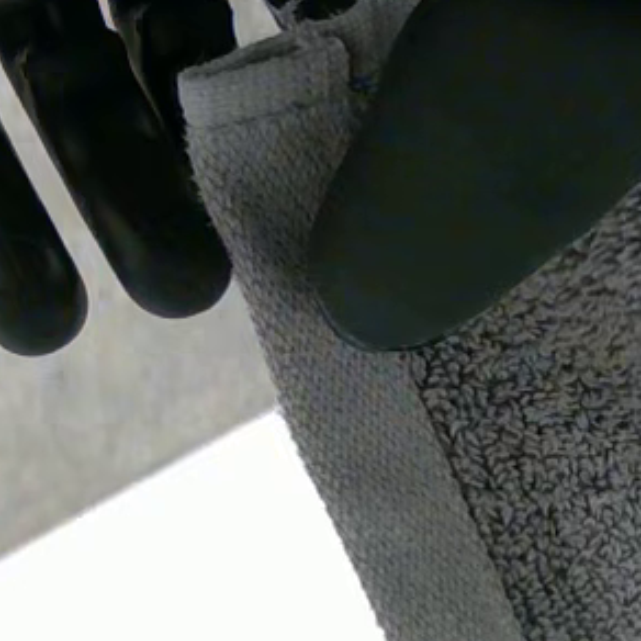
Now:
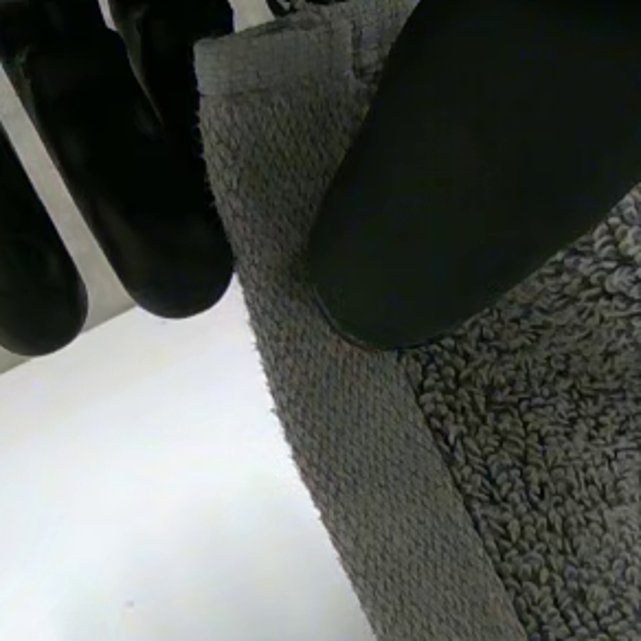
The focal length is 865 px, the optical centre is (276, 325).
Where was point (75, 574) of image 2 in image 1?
out of view
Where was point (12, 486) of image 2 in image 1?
out of view
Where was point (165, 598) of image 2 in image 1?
out of view
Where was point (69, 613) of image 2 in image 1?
out of view
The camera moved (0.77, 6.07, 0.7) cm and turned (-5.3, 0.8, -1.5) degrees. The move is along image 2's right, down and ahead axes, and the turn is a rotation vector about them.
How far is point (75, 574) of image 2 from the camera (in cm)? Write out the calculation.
In image 1: out of view, so can't triangulate
Depth by eye ≈ 34.8 cm
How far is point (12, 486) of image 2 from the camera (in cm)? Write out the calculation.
In image 1: out of view, so can't triangulate
Depth by eye ≈ 45.2 cm
